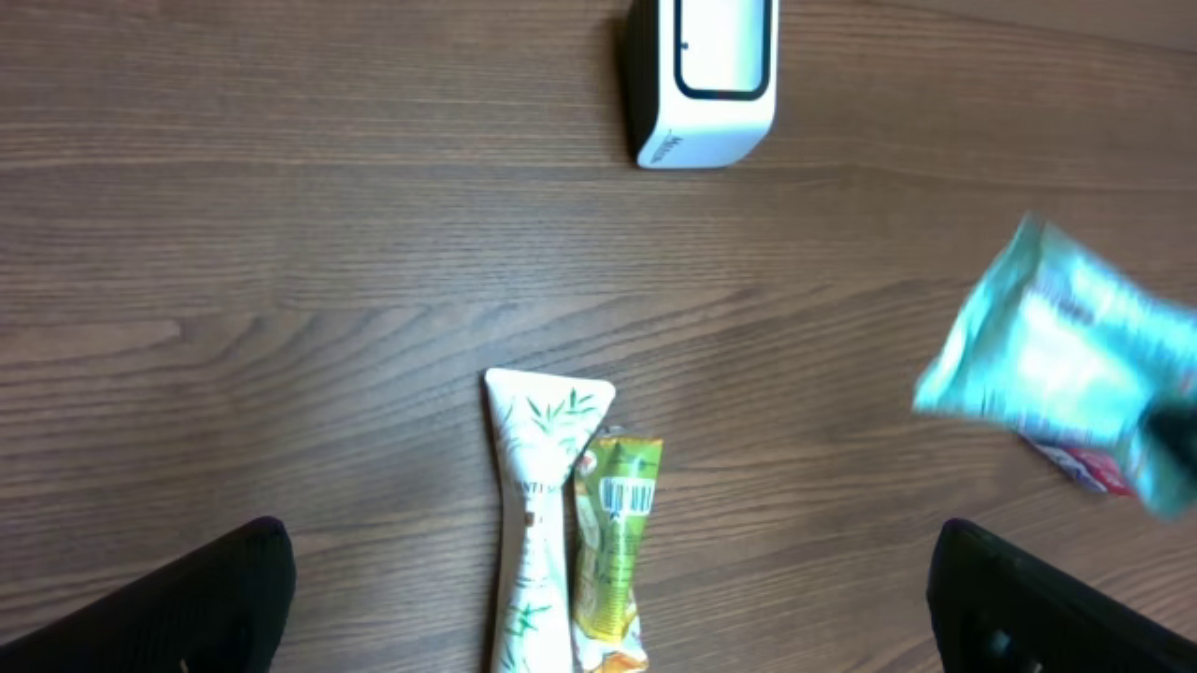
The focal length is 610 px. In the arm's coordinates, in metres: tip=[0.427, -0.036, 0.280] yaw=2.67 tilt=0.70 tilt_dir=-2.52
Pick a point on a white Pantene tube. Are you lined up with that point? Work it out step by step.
White Pantene tube: pixel (547, 408)
Where the gripper would land if lowered vertically: (423, 463)
Error right in the picture ≈ 0.068 m
Error up in the picture ≈ 0.034 m
Picture right, in the arm's axes = (cos(yaw), sin(yaw)) = (cos(2.67), sin(2.67)) = (-0.891, 0.454)
Picture up, in the arm's axes = (-sin(yaw), cos(yaw)) = (-0.454, -0.891)
Move = error right × picture right + error up × picture up = 0.068 × (-0.891, 0.454) + 0.034 × (-0.454, -0.891) = (-0.076, 0.001) m
Goal = tip + move = (0.427, -0.036) + (-0.076, 0.001) = (0.351, -0.035) m
Length of the move = √((-0.076)² + 0.001²) = 0.076 m
Lined up (within 0.02 m)? 0.076 ≥ 0.02, so no
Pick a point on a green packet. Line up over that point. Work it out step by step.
Green packet: pixel (618, 468)
Where the gripper would land if lowered vertically: (423, 463)
Error right in the picture ≈ 0.103 m
Error up in the picture ≈ -0.001 m
Picture right, in the arm's axes = (cos(yaw), sin(yaw)) = (cos(2.67), sin(2.67)) = (-0.891, 0.454)
Picture up, in the arm's axes = (-sin(yaw), cos(yaw)) = (-0.454, -0.891)
Move = error right × picture right + error up × picture up = 0.103 × (-0.891, 0.454) + (-0.001) × (-0.454, -0.891) = (-0.091, 0.048) m
Goal = tip + move = (0.427, -0.036) + (-0.091, 0.048) = (0.336, 0.012) m
Length of the move = √((-0.091)² + 0.048²) = 0.103 m
Already lined up (within 0.02 m)? 0.103 ≥ 0.02, so no
